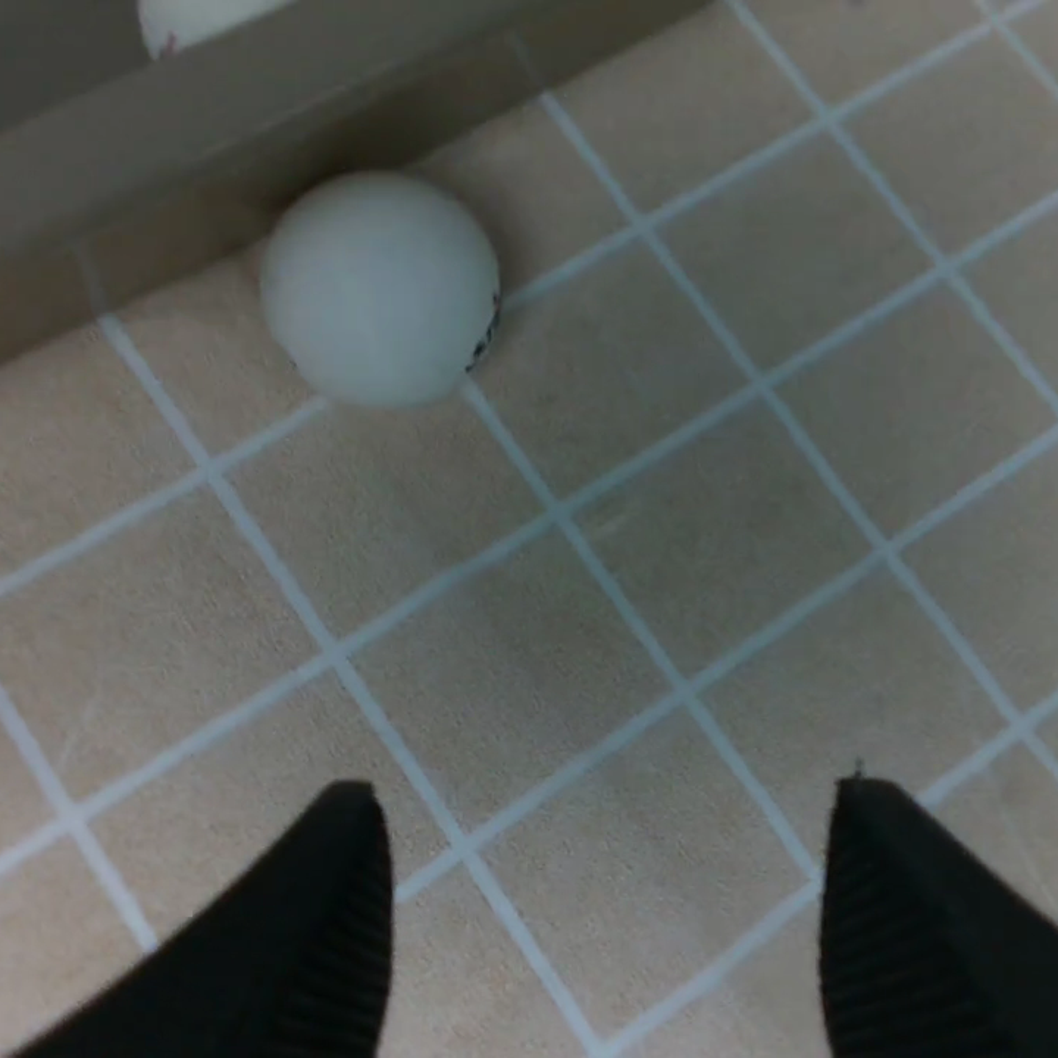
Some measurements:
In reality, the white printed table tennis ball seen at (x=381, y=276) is 38 millimetres wide.
